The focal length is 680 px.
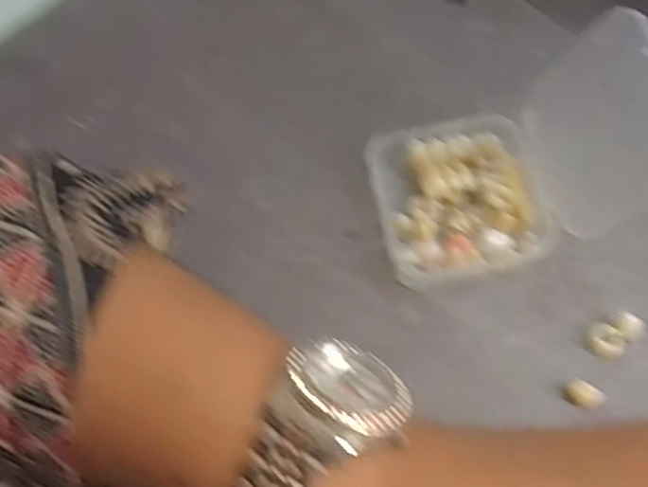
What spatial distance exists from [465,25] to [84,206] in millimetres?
176

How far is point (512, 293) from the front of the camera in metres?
0.235

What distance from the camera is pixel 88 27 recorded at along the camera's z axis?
0.283 m

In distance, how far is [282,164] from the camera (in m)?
0.263

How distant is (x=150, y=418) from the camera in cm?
15.9

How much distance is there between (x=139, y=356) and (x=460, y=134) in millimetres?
142

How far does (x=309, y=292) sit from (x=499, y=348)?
0.067m

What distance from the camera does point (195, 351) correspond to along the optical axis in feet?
0.530

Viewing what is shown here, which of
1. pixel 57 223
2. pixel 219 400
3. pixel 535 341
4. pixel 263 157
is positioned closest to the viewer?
pixel 219 400

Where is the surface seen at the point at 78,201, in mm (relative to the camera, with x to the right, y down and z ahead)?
(-68, -12, 188)

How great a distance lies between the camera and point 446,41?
279 mm

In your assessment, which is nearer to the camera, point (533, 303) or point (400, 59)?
point (533, 303)

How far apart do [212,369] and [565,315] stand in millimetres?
130

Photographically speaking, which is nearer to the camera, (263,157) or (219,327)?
(219,327)

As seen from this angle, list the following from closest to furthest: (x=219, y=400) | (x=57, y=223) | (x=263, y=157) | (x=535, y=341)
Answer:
1. (x=219, y=400)
2. (x=57, y=223)
3. (x=535, y=341)
4. (x=263, y=157)

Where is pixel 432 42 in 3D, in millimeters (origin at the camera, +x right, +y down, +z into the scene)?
(45, -82, 279)

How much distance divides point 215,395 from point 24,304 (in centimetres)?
5.3

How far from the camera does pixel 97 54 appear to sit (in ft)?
0.914

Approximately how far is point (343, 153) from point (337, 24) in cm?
6.2

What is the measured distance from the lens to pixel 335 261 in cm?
24.4

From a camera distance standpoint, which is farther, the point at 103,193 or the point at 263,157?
the point at 263,157

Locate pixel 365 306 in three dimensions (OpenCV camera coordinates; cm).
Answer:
(1.4, 2.2, 23.7)

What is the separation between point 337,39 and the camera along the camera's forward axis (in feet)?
0.935
